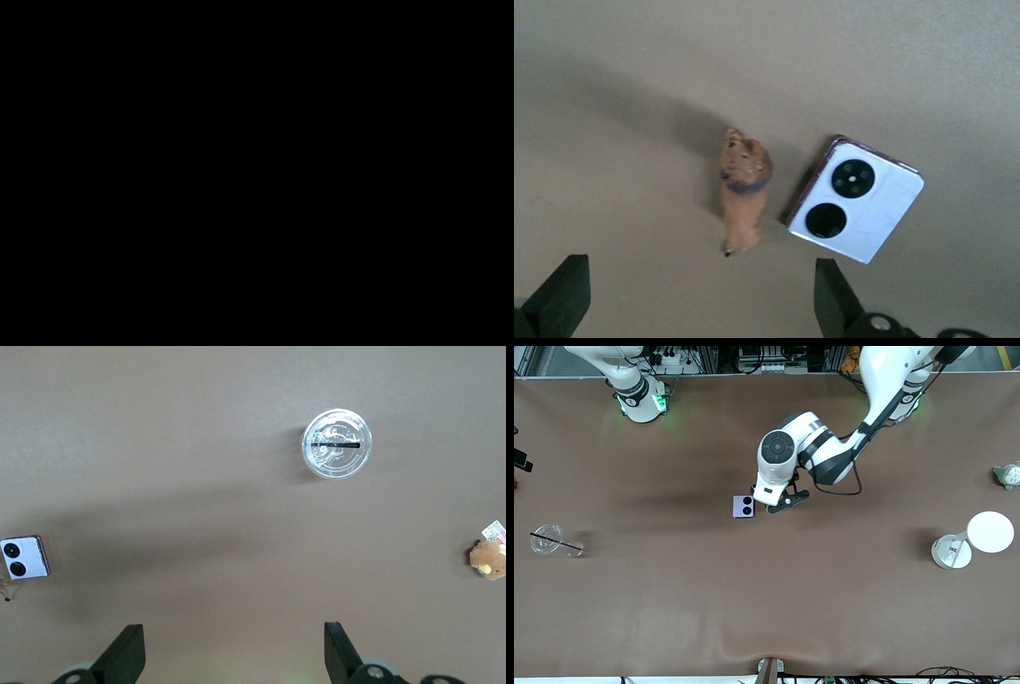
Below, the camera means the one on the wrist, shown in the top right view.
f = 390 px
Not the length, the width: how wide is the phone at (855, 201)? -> about 7.2 cm
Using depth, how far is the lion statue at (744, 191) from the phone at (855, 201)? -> about 9.6 cm
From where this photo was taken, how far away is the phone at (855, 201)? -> about 27.8 cm
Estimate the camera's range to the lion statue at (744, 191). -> about 23.1 cm
